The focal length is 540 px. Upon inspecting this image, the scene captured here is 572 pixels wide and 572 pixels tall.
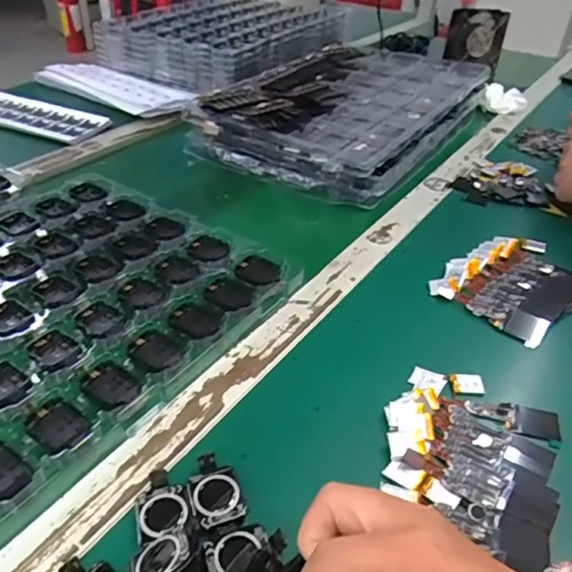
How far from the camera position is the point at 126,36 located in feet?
3.442

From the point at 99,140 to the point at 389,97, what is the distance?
0.453m

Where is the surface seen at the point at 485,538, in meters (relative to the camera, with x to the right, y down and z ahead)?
(0.122, 0.154, 0.327)

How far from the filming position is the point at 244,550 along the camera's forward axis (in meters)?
0.318

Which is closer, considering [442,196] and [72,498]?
[72,498]

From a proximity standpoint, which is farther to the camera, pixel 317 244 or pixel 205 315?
pixel 317 244

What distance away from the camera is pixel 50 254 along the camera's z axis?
54.6 centimetres

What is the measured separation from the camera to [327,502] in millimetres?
254

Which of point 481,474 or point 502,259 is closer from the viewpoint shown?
point 481,474

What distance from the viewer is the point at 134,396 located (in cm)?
40.5

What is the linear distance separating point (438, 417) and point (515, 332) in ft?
0.446

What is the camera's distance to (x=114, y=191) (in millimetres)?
648

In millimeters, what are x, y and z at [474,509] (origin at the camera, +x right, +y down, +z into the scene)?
(119, 141, 338)

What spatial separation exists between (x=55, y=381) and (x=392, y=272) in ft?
1.095

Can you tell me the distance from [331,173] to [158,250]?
257 millimetres

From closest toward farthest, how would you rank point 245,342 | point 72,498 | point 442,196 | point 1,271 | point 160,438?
point 72,498
point 160,438
point 245,342
point 1,271
point 442,196

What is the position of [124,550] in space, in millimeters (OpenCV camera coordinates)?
(-96, 158, 320)

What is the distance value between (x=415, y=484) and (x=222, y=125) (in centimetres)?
56.2

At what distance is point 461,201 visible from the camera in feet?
2.280

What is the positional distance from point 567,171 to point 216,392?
0.495 meters

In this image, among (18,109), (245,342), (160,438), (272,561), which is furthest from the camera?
(18,109)

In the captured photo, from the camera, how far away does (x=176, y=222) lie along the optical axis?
23.70 inches

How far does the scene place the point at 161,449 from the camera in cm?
37.8
